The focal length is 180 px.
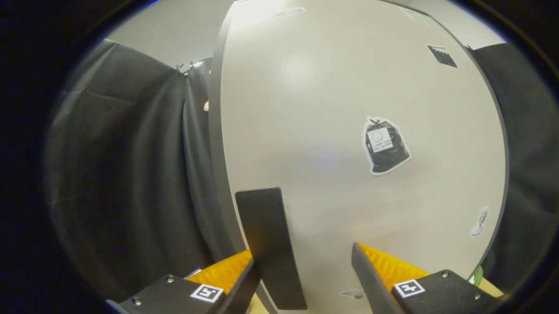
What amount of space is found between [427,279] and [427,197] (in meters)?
0.09

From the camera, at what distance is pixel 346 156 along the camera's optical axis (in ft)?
0.44

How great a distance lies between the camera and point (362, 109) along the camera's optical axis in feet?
0.45

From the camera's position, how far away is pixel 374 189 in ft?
0.42

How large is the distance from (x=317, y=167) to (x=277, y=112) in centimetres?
6.2

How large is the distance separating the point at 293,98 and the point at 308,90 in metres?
0.02

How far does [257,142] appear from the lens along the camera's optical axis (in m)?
0.15

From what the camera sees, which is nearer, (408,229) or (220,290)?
(220,290)

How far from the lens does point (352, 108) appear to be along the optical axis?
137mm

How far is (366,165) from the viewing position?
13.2 cm

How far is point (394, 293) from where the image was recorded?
5.4cm

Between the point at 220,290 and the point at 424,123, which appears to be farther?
the point at 424,123

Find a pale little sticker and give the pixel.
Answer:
(480,221)

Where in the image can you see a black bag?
(386, 145)

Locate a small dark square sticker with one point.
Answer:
(442,55)

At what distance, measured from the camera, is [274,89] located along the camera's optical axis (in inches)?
5.84

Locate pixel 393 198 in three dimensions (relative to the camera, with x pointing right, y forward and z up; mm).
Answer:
(96, 125, -39)

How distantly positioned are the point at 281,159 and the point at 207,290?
122 mm

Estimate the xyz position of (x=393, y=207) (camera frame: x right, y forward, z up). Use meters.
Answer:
(0.096, 0.124, -0.048)
